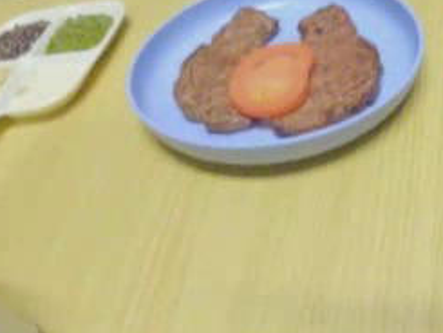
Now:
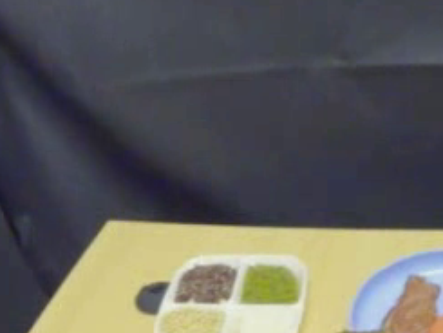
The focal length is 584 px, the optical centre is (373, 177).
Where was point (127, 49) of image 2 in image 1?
out of view
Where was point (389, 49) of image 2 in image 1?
out of view
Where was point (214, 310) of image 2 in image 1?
[7, 67]
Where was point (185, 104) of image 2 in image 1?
out of view
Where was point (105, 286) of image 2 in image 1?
out of view
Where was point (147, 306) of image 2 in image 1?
out of view
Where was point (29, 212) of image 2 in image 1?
out of view
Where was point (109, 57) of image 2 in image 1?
out of view
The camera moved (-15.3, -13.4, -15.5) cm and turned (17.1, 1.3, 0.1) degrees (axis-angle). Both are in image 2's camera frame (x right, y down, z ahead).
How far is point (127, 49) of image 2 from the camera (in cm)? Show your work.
Same point in image 1: out of view, so can't triangulate
Depth by eye ≈ 70.8 cm
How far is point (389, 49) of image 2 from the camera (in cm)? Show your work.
Same point in image 1: out of view, so can't triangulate
Depth by eye ≈ 72.5 cm
